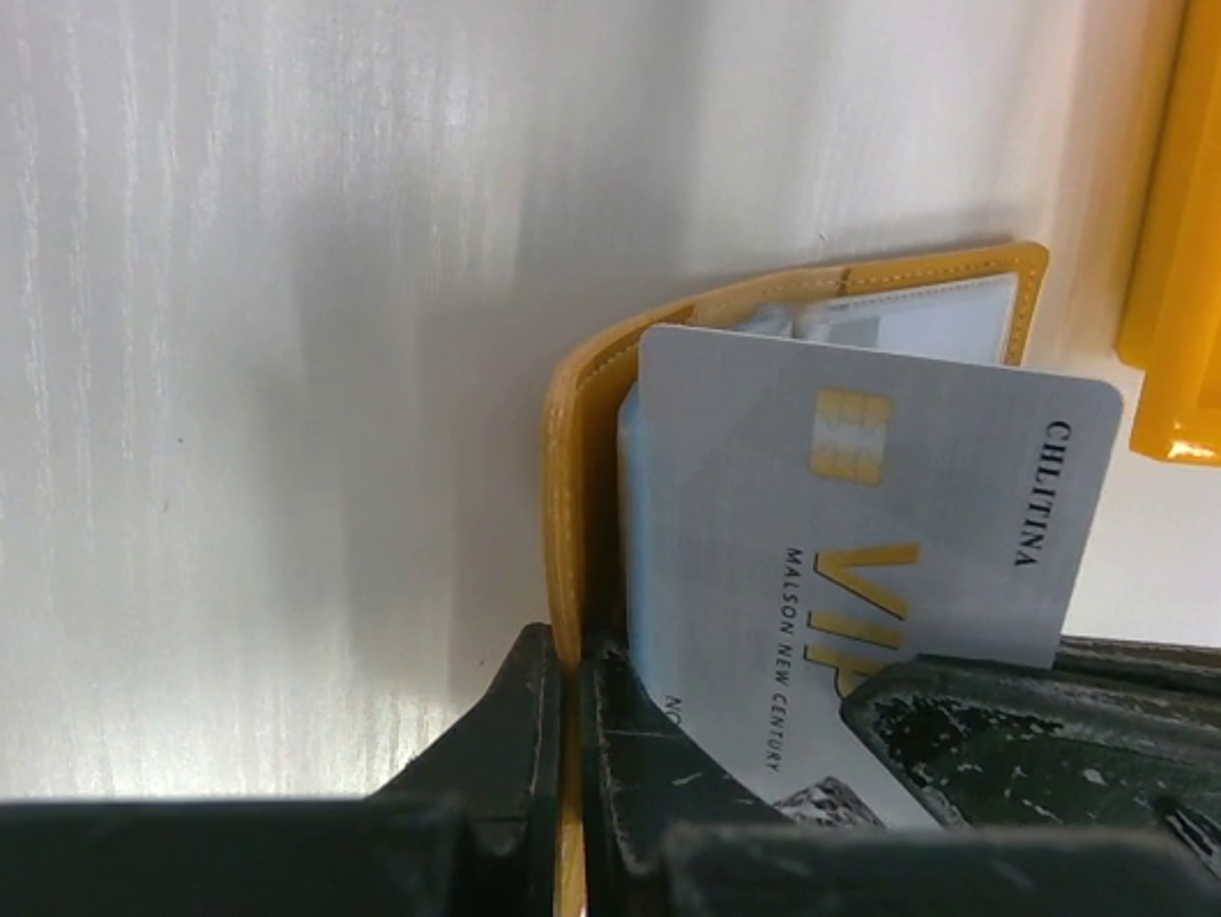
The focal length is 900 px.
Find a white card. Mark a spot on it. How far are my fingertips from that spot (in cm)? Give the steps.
Where the fingertips would meet: at (575, 647), depth ~ 14.9 cm
White card: at (846, 512), depth ~ 10.8 cm
Ahead = object depth - fingertip depth = 10.8 - 14.9 = -4.1 cm
Right of the fingertips ~ 3.2 cm
Down from the fingertips ~ -2.1 cm
Total distance = sqrt(ahead**2 + right**2 + down**2) = sqrt((-4.1)**2 + 3.2**2 + (-2.1)**2) = 5.6 cm
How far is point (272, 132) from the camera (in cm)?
11.6
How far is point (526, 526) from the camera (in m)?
0.164
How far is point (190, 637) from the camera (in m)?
0.140
